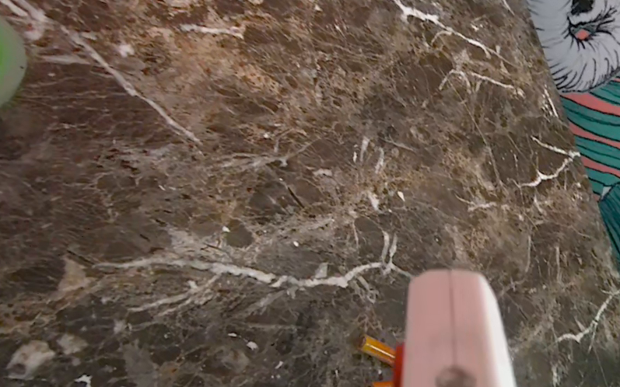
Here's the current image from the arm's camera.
the spot at (484, 123) range from camera ... 0.528m.
est. distance the spot at (22, 216) to the spot at (472, 385) ... 0.265m.
distance from camera to the spot at (502, 376) ... 0.062m.
the spot at (54, 301) distance from viewpoint ... 0.278m.
